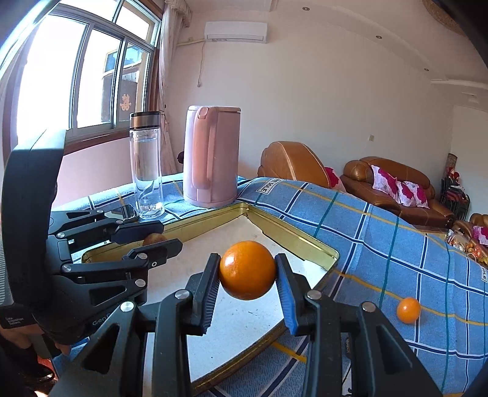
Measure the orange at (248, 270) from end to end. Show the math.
True span ≈ 3.3 cm
Edges: (219, 270), (275, 270)
Span in pixels = 275 − 219 = 56 px
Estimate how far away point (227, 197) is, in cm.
43.8
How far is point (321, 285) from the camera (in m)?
0.184
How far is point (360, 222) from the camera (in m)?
0.323
